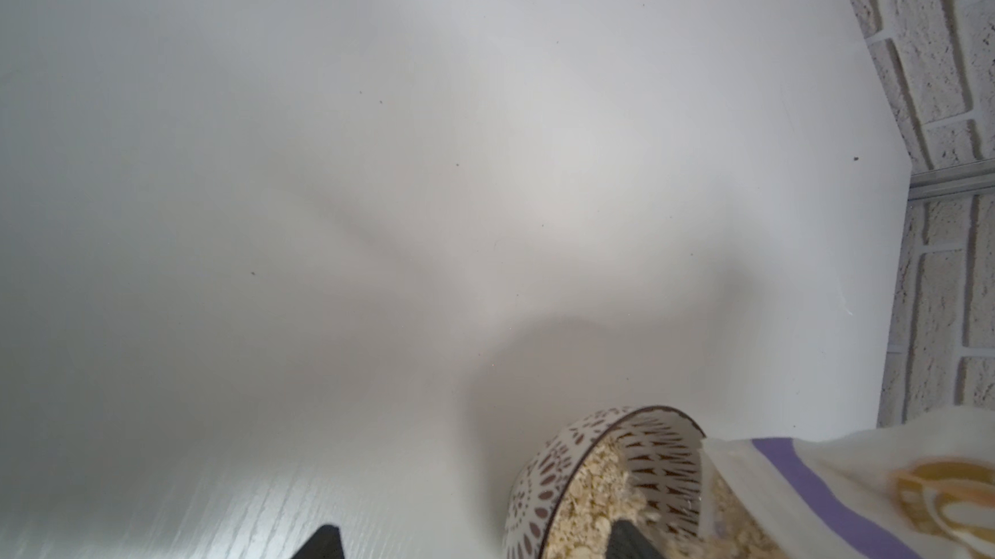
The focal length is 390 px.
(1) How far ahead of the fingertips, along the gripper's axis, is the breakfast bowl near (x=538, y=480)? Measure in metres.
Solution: Approximately 0.033 meters.
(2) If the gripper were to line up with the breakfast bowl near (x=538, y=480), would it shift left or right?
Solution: Right.
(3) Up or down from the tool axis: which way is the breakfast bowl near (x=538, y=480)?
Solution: Down.
